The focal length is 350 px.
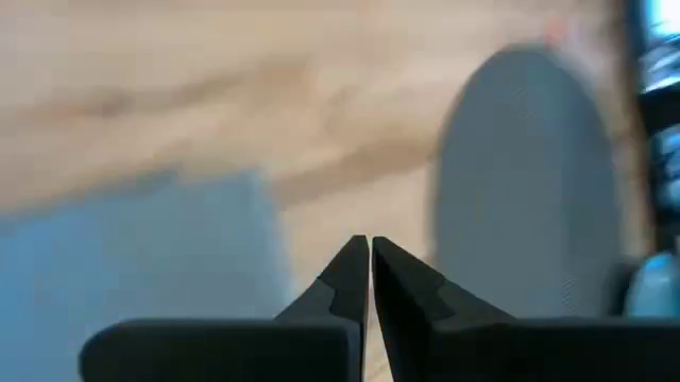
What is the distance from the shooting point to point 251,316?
192 millimetres

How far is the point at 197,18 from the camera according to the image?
0.611 feet

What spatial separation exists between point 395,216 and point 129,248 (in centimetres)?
17.1

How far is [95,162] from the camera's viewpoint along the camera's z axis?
6.18 inches

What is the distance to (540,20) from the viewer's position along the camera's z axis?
0.40 meters

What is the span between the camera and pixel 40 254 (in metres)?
0.14

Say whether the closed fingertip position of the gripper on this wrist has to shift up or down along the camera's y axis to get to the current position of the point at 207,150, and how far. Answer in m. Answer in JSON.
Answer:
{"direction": "up", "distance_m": 0.043}

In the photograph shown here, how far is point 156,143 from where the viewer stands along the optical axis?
0.17m

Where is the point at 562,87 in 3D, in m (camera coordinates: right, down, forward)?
(0.272, -0.132, 0.422)

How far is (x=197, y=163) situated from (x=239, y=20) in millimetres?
89

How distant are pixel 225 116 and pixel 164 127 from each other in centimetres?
3.3

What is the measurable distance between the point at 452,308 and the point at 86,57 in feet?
0.62

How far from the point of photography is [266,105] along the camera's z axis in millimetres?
206

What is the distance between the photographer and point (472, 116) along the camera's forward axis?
31.5 centimetres

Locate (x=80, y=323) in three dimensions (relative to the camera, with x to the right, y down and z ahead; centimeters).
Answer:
(-11.5, 5.7, 14.9)

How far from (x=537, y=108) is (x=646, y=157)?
26.6cm

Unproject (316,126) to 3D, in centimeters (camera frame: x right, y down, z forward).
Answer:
(-1.7, -4.4, 22.4)

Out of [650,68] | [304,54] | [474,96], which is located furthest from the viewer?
[650,68]

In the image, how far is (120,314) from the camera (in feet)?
0.52

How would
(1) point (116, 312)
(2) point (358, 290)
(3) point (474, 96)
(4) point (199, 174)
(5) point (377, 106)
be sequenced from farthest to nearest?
(3) point (474, 96), (5) point (377, 106), (4) point (199, 174), (1) point (116, 312), (2) point (358, 290)

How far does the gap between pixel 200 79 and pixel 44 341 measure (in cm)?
13.9

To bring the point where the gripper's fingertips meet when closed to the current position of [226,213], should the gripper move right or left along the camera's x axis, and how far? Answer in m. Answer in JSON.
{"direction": "left", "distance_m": 0.074}

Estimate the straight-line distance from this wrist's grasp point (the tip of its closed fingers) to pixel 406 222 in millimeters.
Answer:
159

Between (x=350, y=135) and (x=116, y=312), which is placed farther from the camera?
(x=350, y=135)

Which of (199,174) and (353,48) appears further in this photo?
(353,48)

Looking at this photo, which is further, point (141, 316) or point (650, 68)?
point (650, 68)

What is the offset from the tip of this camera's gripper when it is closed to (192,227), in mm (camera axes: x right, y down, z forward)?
(-88, -2, 69)
